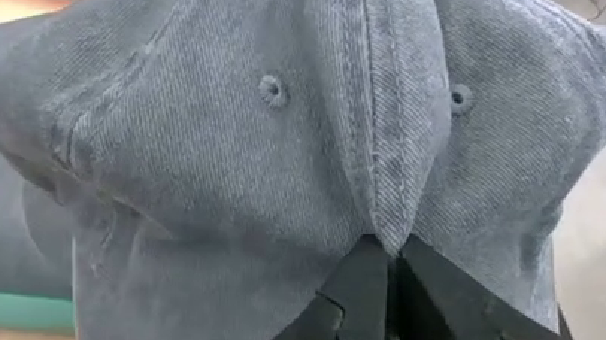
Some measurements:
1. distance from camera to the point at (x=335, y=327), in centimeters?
About 6.5 cm.
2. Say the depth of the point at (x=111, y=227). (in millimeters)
The point at (x=111, y=227) sits about 132 mm away.
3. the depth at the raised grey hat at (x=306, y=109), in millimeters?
The camera is 112 mm from the raised grey hat at (x=306, y=109).
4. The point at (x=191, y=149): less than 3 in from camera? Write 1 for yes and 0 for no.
0
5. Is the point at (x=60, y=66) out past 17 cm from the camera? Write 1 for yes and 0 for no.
0
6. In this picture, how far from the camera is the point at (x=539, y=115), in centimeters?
Estimated at 11.0 cm.
